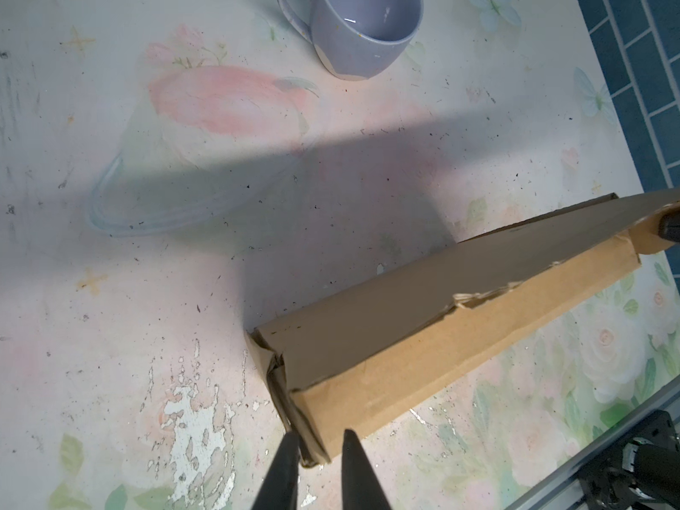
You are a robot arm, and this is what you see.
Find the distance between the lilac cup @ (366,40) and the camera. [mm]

Roughly 291 mm

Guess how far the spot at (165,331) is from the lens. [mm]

Roughly 249 mm

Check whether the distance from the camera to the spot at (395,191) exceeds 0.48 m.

No

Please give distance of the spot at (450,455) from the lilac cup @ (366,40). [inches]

Roughly 16.8 in

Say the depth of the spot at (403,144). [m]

Roughly 0.382 m

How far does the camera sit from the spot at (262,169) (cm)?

Roughly 30.8 cm

